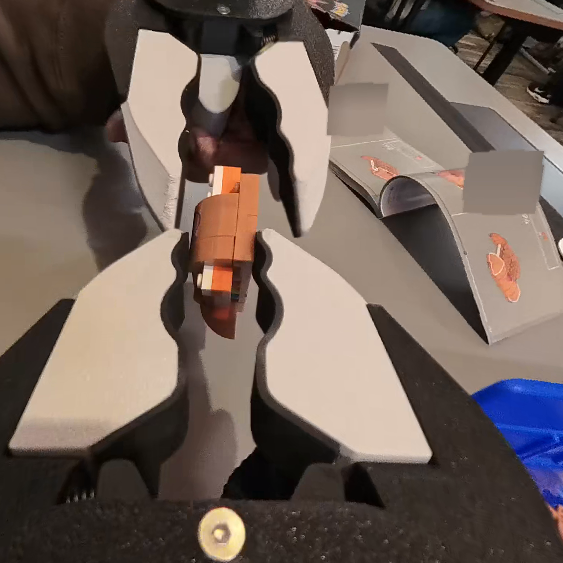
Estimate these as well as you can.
which farther the spot at <79, 287> vs the spot at <60, 186> ... The spot at <60, 186>.
estimated depth of the spot at <156, 141> ... 14 cm.
the spot at <87, 413> camera depth ... 7 cm.
the spot at <87, 413> → the spot at <517, 128> length ... 72 cm.
the spot at <517, 128> depth value ... 62 cm.
the spot at <366, 406> distance from viewpoint ... 8 cm.
the spot at <60, 186> distance from the spot at <156, 141> ... 17 cm.
measured depth of the spot at <63, 170> ... 28 cm.
